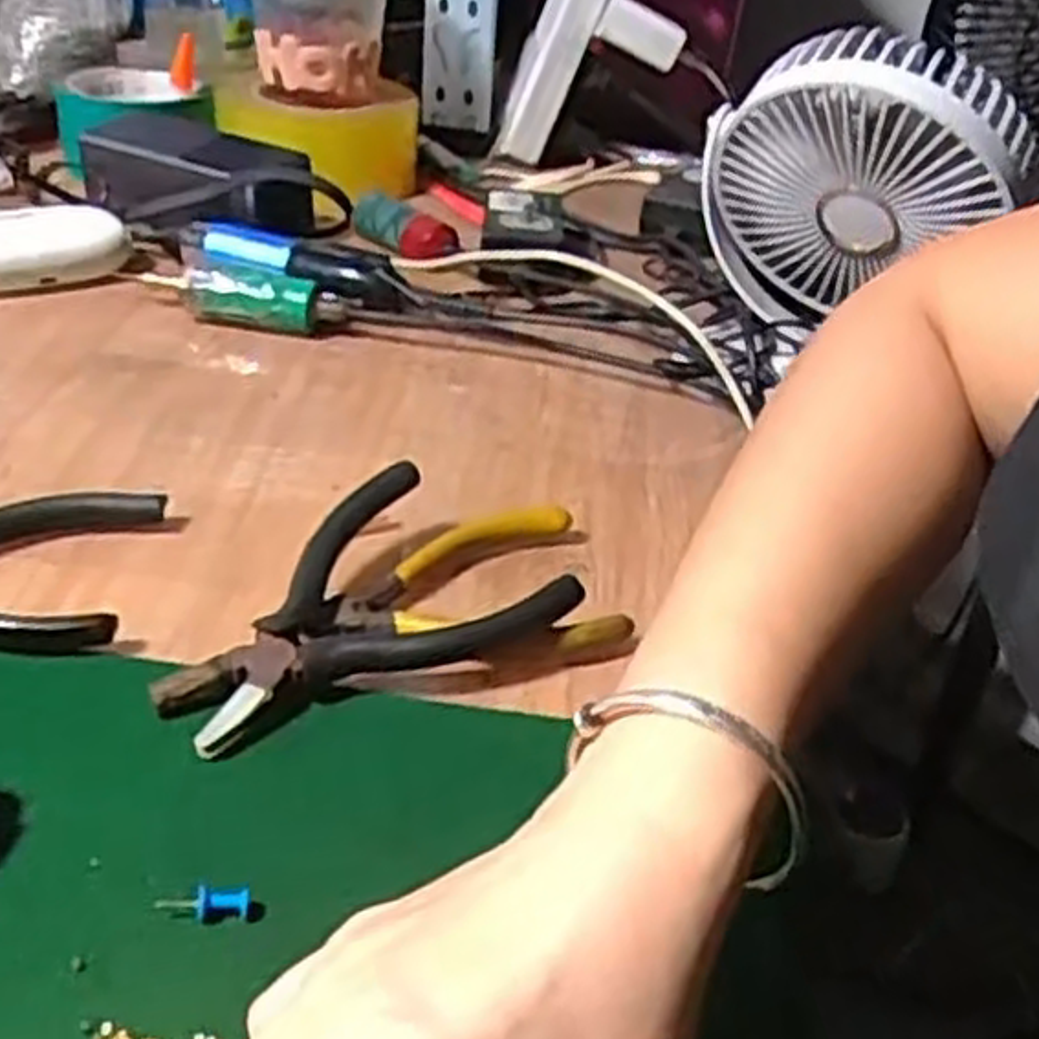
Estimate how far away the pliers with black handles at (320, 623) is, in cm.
42.0
